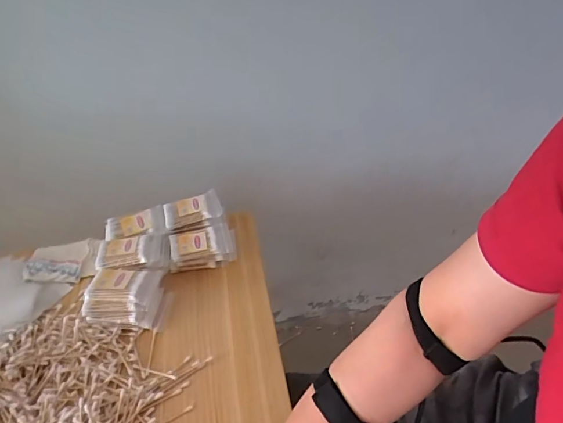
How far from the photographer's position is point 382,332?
13.82 inches

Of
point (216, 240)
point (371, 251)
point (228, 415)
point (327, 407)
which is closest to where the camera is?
point (327, 407)

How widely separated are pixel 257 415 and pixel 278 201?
16.37 inches

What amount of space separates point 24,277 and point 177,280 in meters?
0.22

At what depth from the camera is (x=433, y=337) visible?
1.106 ft

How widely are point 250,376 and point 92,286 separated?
0.23 meters

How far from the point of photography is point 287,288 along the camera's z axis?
90.9 centimetres

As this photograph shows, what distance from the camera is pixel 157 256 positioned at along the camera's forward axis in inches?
24.03

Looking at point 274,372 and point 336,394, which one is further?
point 274,372

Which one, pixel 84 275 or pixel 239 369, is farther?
pixel 84 275

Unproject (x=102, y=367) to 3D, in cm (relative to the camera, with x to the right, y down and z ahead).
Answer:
(-21.6, 18.8, 49.4)

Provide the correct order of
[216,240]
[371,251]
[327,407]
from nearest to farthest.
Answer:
[327,407] < [216,240] < [371,251]

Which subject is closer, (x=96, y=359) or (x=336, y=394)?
(x=336, y=394)

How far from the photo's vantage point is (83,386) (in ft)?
1.59

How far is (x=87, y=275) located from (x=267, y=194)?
1.096 feet

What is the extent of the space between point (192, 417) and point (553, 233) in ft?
1.31

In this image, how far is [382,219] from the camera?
0.83 m

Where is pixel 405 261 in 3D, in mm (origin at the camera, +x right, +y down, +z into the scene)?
(272, 110, 899)

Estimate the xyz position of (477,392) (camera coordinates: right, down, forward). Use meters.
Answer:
(0.204, 0.187, 0.425)

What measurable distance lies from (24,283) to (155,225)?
0.20m

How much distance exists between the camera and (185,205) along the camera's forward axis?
0.60m

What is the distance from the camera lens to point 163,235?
59.8 centimetres

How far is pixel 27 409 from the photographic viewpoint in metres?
0.45
